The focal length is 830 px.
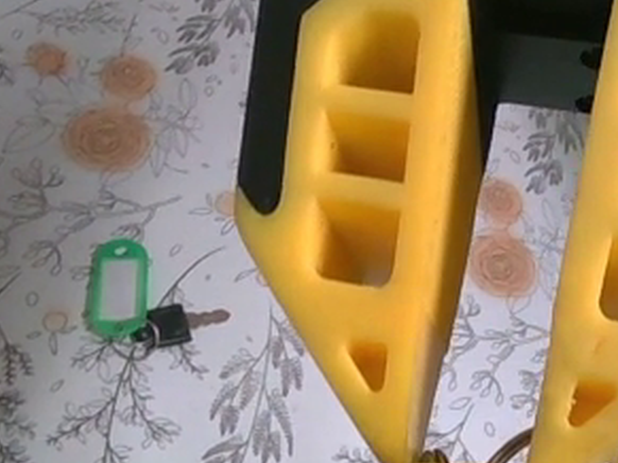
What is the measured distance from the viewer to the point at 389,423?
0.325 feet

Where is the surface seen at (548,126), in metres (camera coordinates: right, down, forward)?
(0.143, -0.063, 0.478)

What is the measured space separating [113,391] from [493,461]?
0.505ft

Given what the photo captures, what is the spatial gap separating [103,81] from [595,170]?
368mm

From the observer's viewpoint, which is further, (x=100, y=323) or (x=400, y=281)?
(x=100, y=323)

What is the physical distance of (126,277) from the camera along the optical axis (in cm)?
37.1

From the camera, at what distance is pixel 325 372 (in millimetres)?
103

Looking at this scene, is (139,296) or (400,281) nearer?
(400,281)

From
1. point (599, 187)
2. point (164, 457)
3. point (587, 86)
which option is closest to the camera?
point (599, 187)

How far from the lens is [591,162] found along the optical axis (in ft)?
0.31

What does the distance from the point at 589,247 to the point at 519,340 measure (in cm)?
31.4

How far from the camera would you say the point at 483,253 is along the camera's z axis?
1.368ft

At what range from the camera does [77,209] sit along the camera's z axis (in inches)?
15.26

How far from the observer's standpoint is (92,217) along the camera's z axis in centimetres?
38.7

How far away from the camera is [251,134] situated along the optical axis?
0.11 m

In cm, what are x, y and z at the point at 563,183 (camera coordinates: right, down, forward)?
(14.5, -2.7, 45.5)

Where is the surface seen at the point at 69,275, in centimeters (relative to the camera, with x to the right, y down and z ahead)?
(-10.0, 1.8, 37.0)

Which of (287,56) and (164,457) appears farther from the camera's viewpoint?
(164,457)

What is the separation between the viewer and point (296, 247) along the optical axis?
0.10 m

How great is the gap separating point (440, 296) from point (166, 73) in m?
0.35

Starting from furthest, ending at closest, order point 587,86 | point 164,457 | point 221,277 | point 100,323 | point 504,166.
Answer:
point 504,166, point 221,277, point 100,323, point 164,457, point 587,86

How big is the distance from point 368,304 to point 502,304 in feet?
1.04

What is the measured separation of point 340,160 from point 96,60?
1.153 feet
